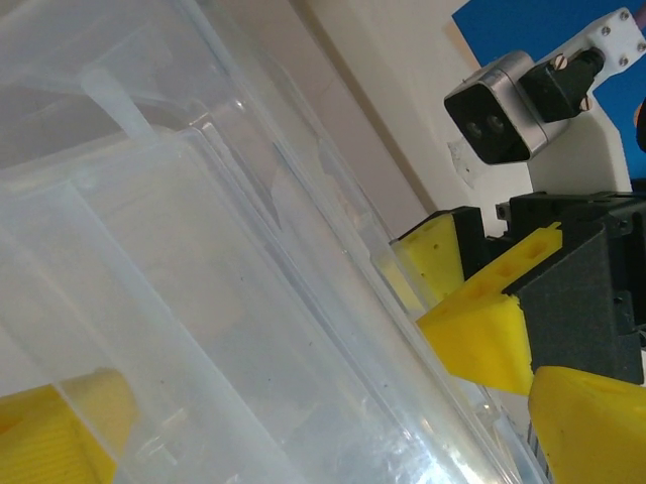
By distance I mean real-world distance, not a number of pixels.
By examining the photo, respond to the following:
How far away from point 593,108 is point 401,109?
413mm

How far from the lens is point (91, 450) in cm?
7.9

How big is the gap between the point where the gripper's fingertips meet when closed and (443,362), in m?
0.07

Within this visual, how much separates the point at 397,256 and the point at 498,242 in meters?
0.06

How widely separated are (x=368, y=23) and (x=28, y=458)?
1.888 ft

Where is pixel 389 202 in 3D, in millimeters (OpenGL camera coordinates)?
(78, 47, -473)

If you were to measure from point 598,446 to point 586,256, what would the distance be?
0.246 feet

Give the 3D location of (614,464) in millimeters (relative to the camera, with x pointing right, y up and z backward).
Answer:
(50, -38, -68)

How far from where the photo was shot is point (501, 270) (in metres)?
0.14

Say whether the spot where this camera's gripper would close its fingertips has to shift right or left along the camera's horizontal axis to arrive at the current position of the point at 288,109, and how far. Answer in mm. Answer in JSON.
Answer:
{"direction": "left", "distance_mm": 37}

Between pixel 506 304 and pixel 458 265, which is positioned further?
pixel 458 265

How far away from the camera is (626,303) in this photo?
139 millimetres

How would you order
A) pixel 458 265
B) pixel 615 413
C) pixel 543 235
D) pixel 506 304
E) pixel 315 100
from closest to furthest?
pixel 615 413, pixel 506 304, pixel 543 235, pixel 458 265, pixel 315 100

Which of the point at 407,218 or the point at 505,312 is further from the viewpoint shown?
the point at 407,218

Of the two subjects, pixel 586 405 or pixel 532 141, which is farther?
pixel 532 141

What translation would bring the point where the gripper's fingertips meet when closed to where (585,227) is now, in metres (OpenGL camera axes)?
(0.089, 0.040, -0.042)

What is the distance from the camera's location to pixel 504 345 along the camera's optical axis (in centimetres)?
12.6

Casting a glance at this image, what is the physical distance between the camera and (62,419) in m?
0.07

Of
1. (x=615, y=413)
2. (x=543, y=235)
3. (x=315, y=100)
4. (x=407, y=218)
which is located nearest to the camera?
(x=615, y=413)

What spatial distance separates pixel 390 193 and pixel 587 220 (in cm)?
34.5

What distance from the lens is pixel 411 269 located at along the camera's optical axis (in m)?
0.21

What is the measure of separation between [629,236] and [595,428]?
94 mm

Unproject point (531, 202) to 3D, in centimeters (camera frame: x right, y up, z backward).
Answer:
(9.5, 1.8, -18.1)

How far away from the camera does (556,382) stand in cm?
8.3

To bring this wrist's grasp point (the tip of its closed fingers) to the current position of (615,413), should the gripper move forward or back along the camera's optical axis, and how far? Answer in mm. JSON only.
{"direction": "back", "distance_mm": 26}

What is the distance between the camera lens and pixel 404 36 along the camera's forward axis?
1.684 ft

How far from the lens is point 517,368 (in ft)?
0.41
